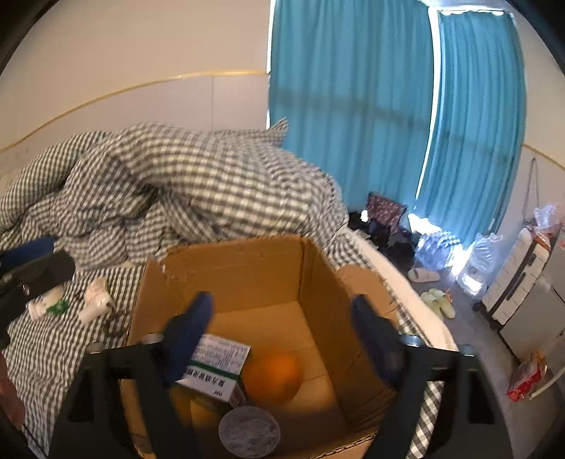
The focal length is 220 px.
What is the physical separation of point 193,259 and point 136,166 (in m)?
0.245

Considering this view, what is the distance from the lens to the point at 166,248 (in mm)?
483

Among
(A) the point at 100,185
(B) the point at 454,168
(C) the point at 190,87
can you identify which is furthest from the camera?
(B) the point at 454,168

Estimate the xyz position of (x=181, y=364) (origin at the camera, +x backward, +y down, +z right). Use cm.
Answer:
(-6.9, 5.0, -4.0)

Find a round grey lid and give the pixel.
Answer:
(249, 432)

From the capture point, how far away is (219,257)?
0.324 m

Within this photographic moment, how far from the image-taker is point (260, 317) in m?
0.378

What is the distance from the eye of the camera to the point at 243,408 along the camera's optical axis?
17.1cm

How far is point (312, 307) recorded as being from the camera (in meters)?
0.338

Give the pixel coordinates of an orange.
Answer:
(273,376)

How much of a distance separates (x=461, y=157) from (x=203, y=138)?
6.892 feet

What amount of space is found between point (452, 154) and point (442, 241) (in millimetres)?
889

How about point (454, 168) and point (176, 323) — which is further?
point (454, 168)

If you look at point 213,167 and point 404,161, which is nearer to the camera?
point 213,167

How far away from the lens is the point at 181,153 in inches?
12.60

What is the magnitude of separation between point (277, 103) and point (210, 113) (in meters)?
0.425

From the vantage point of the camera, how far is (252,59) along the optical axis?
0.969 m

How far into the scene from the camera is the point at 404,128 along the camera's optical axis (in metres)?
1.519

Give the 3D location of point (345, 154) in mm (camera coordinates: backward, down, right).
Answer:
(-1557, -640, 487)
